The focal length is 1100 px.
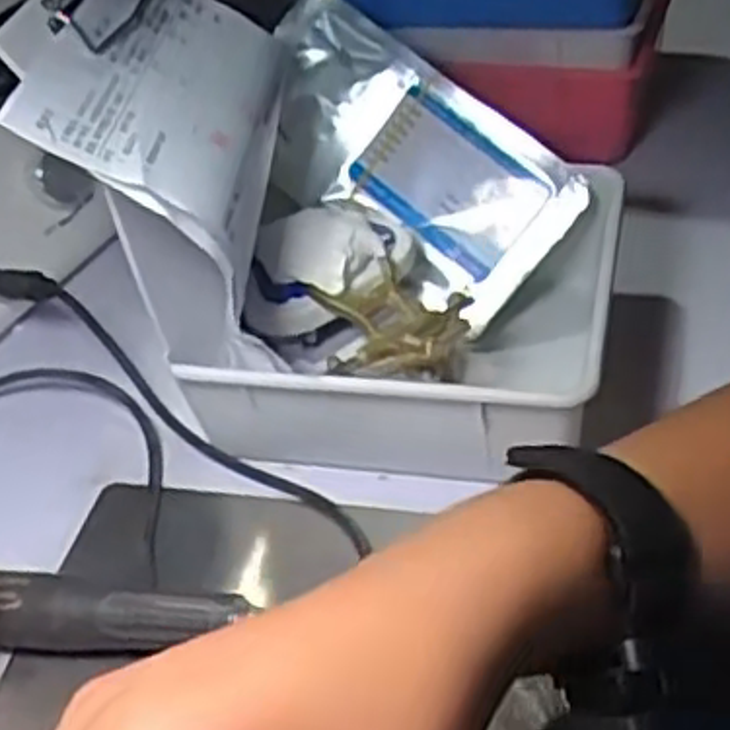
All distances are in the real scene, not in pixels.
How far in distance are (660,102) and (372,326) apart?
294 millimetres

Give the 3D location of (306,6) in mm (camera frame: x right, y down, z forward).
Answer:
(-28, -172, 523)

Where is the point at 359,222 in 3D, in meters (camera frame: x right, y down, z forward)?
(-0.003, -0.062, 0.478)

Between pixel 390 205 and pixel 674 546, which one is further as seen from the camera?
pixel 390 205

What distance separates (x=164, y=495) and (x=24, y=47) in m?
0.19

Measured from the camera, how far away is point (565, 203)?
1.636 ft

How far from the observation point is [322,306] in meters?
0.46

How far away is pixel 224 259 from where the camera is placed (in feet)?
1.28

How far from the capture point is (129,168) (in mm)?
370

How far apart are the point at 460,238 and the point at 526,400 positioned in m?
0.14

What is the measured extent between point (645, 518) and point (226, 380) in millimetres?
182

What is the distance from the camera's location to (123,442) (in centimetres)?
49.7

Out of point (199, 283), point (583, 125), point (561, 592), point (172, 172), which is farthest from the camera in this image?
point (583, 125)

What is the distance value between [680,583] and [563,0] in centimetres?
54.6

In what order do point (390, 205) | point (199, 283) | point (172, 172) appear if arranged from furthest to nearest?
point (390, 205), point (199, 283), point (172, 172)

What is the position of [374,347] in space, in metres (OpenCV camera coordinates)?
(0.004, -0.007, 0.436)

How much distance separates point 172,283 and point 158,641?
13.3 cm

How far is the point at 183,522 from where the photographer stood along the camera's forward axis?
1.508 ft

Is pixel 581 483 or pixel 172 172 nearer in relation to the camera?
pixel 581 483

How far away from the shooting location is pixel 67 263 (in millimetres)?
572

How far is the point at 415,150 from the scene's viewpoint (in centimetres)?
51.2

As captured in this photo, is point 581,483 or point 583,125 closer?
point 581,483

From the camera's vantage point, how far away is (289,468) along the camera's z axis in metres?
0.47
